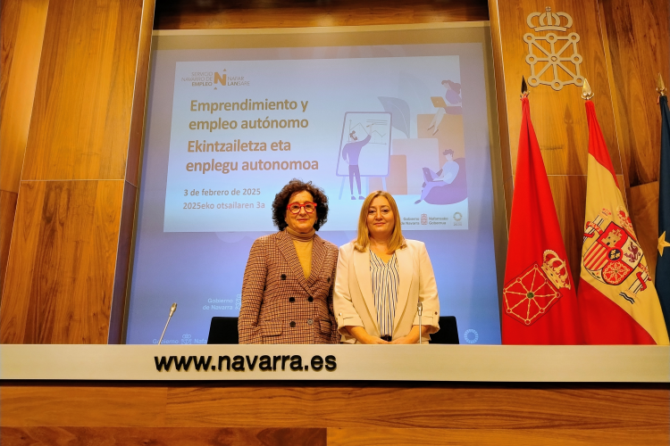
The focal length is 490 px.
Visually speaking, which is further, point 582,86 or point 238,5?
point 238,5

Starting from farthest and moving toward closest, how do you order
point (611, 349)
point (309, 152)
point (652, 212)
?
point (309, 152) → point (652, 212) → point (611, 349)

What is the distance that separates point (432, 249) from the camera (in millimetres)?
3625

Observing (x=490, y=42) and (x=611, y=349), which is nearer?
(x=611, y=349)

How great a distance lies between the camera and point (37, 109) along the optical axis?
12.1ft

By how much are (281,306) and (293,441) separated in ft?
4.38

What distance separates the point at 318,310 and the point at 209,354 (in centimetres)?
131

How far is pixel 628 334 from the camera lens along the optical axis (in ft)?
8.96

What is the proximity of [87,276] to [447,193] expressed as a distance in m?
2.62

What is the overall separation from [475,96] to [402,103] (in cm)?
58

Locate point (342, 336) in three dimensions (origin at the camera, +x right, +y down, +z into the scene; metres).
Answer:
(0.04, 0.56, 2.41)

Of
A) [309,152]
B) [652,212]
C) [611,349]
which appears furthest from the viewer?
[309,152]

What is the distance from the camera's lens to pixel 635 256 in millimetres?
2795

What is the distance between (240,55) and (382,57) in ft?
3.85

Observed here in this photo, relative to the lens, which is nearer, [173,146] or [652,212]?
[652,212]

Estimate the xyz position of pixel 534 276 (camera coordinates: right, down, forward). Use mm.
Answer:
(1185, 315, 2908)

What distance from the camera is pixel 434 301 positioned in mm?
2416

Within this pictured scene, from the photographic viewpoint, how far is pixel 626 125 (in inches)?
137

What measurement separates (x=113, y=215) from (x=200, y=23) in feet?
6.12

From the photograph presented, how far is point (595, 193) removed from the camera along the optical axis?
3039 millimetres

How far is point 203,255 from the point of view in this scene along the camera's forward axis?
3686 millimetres

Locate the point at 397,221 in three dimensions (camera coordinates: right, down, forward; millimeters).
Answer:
(326, -7, 2576)

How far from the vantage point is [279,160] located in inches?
150
